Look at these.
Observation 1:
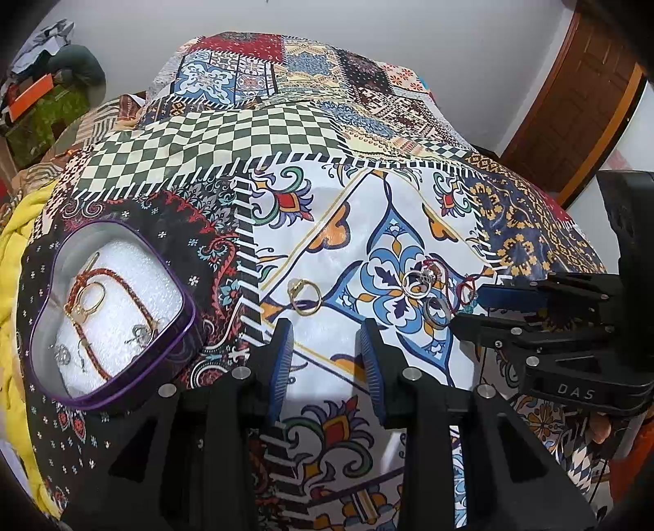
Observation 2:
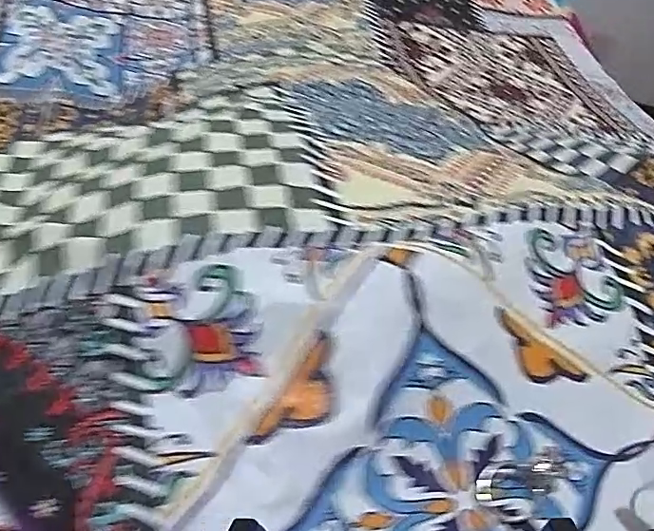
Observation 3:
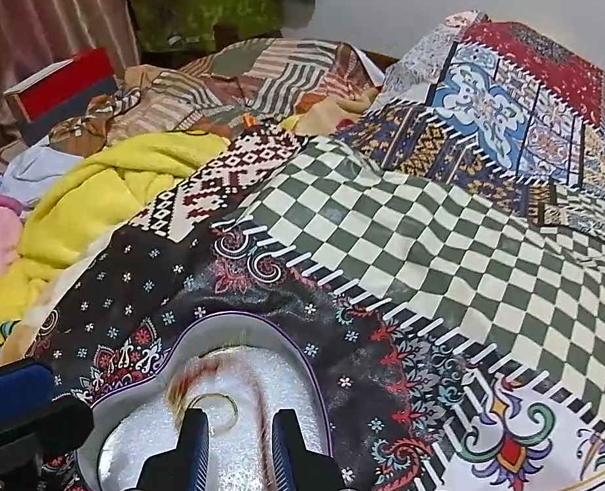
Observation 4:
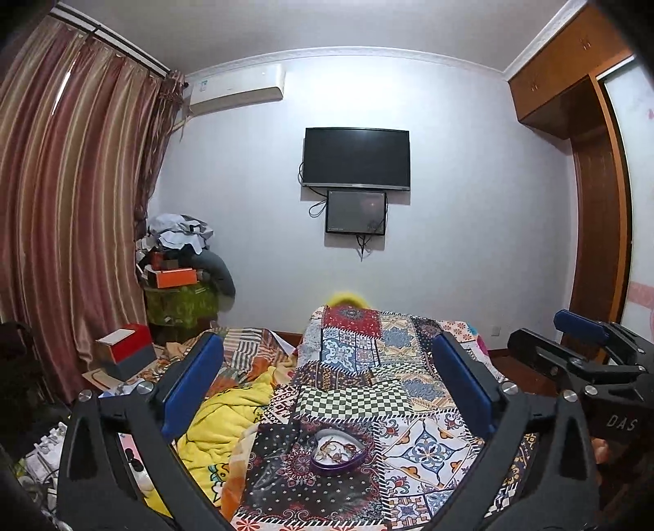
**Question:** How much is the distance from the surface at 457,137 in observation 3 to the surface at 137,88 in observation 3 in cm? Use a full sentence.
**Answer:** The surface at 137,88 in observation 3 lies at a distance from the surface at 457,137 in observation 3 of about 66.1 centimetres.

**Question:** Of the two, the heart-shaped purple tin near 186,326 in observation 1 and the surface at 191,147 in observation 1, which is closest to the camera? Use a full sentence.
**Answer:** When the heart-shaped purple tin near 186,326 in observation 1 and the surface at 191,147 in observation 1 are compared by distance to the camera, the closer is the heart-shaped purple tin near 186,326 in observation 1.

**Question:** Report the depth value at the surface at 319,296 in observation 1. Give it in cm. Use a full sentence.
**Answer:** The z-distance from the camera to the surface at 319,296 in observation 1 is 13.9 centimetres.

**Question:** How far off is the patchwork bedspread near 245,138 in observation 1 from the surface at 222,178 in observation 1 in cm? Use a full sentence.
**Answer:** Measured point to point, the surface at 222,178 in observation 1 and the patchwork bedspread near 245,138 in observation 1 are 4.1 centimetres apart.

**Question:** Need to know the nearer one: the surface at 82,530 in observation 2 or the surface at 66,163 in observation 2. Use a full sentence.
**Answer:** Checking the surface at 82,530 in observation 2 against the surface at 66,163 in observation 2, the one with less depth is the surface at 82,530 in observation 2.

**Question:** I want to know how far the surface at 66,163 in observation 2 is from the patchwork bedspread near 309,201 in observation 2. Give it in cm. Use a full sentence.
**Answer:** Measured in 3D, the distance from the surface at 66,163 in observation 2 to the patchwork bedspread near 309,201 in observation 2 is 12.3 centimetres.

